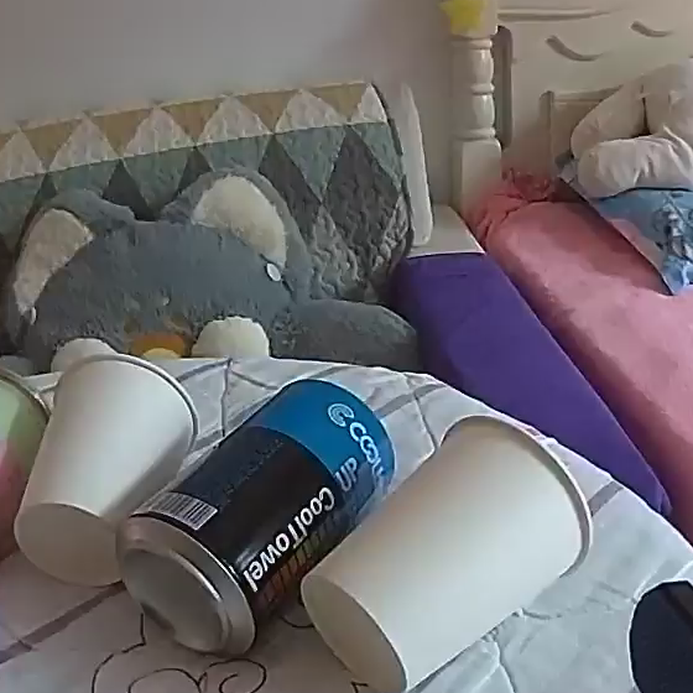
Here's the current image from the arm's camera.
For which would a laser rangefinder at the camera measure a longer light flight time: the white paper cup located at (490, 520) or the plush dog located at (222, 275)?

the plush dog

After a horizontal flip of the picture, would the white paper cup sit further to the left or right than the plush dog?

left

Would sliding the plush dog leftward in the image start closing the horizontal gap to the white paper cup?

no

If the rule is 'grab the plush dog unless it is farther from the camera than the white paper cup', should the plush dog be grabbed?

no

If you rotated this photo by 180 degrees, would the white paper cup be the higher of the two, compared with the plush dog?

yes

